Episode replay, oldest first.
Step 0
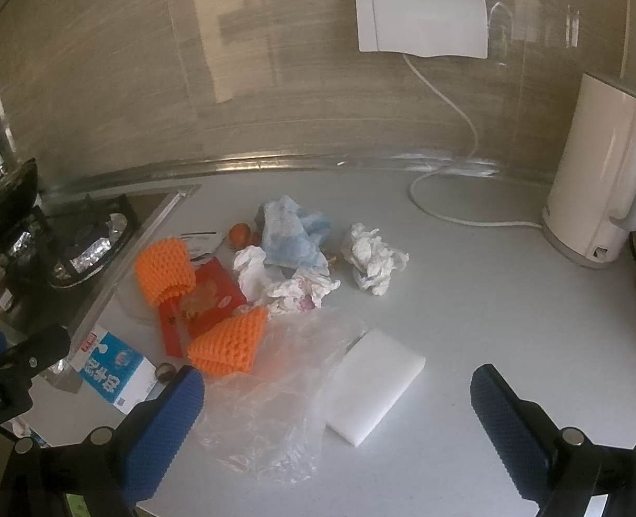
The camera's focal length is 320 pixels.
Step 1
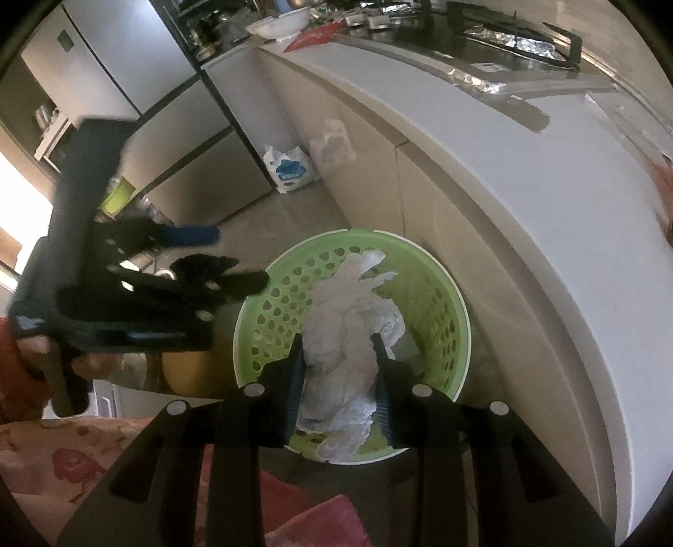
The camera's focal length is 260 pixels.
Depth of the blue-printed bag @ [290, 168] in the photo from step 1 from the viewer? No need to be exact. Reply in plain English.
The blue-printed bag @ [290, 168] in the photo from step 1 has a depth from the camera of 125 centimeters.

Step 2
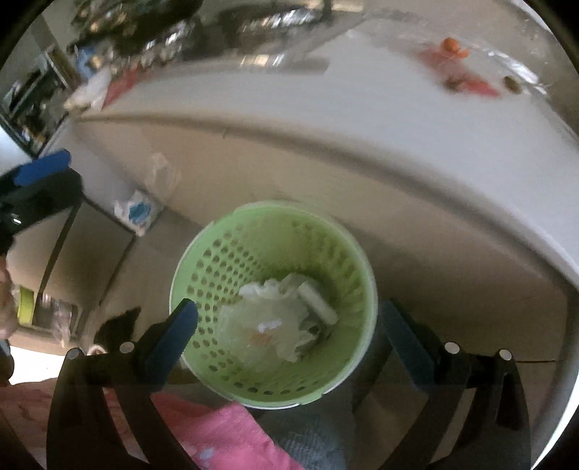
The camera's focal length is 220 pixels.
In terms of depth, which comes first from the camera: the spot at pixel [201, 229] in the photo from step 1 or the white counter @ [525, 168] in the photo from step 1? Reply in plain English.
Between the white counter @ [525, 168] in the photo from step 1 and the spot at pixel [201, 229] in the photo from step 1, the nearer to the camera turns out to be the white counter @ [525, 168] in the photo from step 1.

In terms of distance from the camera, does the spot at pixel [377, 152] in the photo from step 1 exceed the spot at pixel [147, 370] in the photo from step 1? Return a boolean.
false

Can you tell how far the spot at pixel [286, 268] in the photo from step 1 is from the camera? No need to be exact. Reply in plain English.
The camera is separated from the spot at pixel [286, 268] in the photo from step 1 by 33 centimeters.

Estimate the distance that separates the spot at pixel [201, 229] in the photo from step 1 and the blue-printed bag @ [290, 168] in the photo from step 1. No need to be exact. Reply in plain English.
Measured point to point, the spot at pixel [201, 229] in the photo from step 1 and the blue-printed bag @ [290, 168] in the photo from step 1 are 118 centimeters apart.

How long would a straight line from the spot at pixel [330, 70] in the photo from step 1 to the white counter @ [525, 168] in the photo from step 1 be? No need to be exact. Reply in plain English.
The segment joining the spot at pixel [330, 70] in the photo from step 1 and the white counter @ [525, 168] in the photo from step 1 has a length of 25 centimeters.

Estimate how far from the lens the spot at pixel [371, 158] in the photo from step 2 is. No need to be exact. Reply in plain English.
The spot at pixel [371, 158] in the photo from step 2 appears at a camera distance of 14 centimeters.

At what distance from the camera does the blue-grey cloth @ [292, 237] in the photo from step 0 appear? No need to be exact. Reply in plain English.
The blue-grey cloth @ [292, 237] in the photo from step 0 lies at roughly 35 centimeters from the camera.

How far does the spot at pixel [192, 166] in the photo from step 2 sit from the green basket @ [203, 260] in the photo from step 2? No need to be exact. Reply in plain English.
Taking depth into account, the green basket @ [203, 260] in the photo from step 2 and the spot at pixel [192, 166] in the photo from step 2 are 19 centimeters apart.

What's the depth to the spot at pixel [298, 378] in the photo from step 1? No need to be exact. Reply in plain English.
The camera is separated from the spot at pixel [298, 378] in the photo from step 1 by 9 centimeters.

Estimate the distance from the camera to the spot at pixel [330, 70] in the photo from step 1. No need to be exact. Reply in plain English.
The picture puts the spot at pixel [330, 70] in the photo from step 1 at a depth of 24 centimeters.

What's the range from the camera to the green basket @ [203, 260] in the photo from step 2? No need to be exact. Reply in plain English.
The z-distance from the camera to the green basket @ [203, 260] in the photo from step 2 is 32 centimeters.

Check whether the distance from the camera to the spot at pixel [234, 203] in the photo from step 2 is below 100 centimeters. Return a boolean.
true

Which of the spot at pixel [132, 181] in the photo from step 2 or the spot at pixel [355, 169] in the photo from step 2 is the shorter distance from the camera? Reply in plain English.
Of the spot at pixel [132, 181] in the photo from step 2 and the spot at pixel [355, 169] in the photo from step 2, the camera is closer to the spot at pixel [355, 169] in the photo from step 2.

